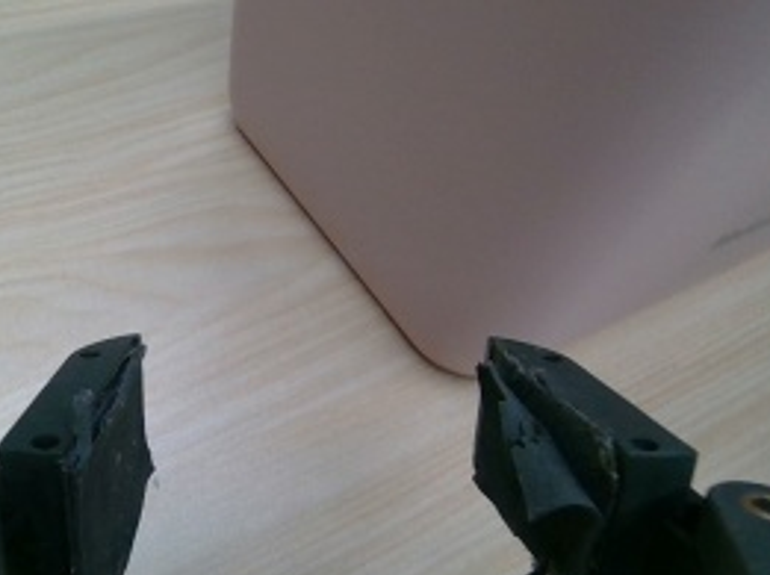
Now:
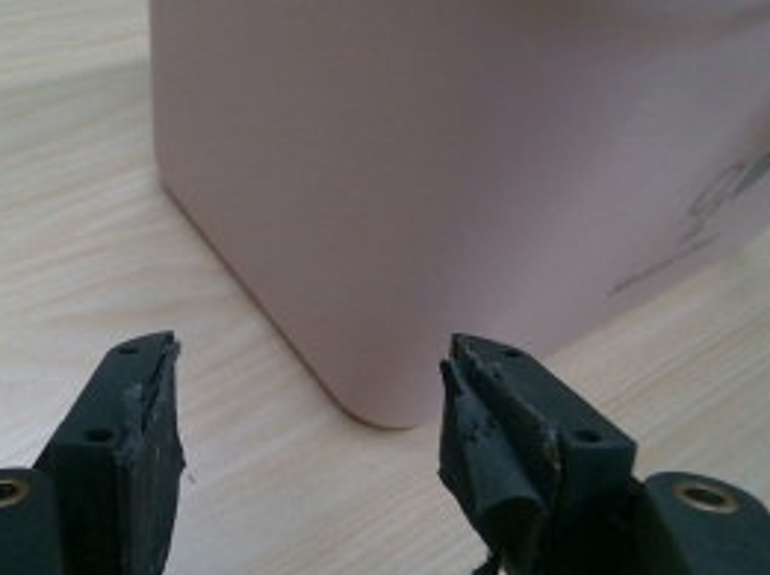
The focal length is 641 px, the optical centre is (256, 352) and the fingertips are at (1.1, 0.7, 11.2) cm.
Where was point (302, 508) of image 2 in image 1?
[379, 451]
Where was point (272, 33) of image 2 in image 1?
out of view
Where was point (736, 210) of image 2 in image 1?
out of view
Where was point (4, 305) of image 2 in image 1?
[77, 235]
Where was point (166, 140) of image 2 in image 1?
[240, 83]
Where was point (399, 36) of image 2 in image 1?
out of view
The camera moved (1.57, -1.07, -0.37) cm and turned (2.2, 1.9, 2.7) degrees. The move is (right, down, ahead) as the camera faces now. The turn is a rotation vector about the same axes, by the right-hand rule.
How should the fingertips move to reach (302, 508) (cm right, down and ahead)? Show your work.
Same point in image 1: (379, 451)
Lens distortion: small
Without the rotation = (379, 451) rotated by (-2.2, -1.9, -2.7) degrees = (363, 470)
Parallax in x = 363 − 302 = 61 px
Pixels from centre = 363 − 256 = 107 px
Depth = (focal length × move right − pixels from centre × move ahead) / parallax = (641 × 1.57 − 107 × (-0.37)) / 61 = (1006.37 − (-39.59)) / 61 = 1045.96 / 61 = 17.1 cm
Right of the camera = (x − centre x) × depth / focal length = (302 − 256) × 17.1 / 641 = 1.2 cm
Down from the camera = (y − centre y) × depth / focal length = (508 − 352) × 17.1 / 641 = 4.2 cm
From the fingertips = (right, down, depth) − fingertips = (1.2, 4.2, 17.1) − (1.1, 0.7, 11.2) = (0.1, 3.5, 5.9) cm
Between the fingers? no
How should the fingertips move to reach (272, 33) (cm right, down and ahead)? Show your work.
Same point in image 1: out of view, so can't triangulate
Depth ≈ 14.3 cm
Right of the camera = (x − centre x) × depth / focal length = (272 − 256) × 14.3 / 641 = 0.4 cm
Down from the camera = (y − centre y) × depth / focal length = (33 − 352) × 14.3 / 641 = -7.1 cm
From the fingertips = (right, down, depth) − fingertips = (0.4, -7.1, 14.3) − (1.1, 0.7, 11.2) = (-0.7, -7.8, 3.1) cm
Between the fingers? no
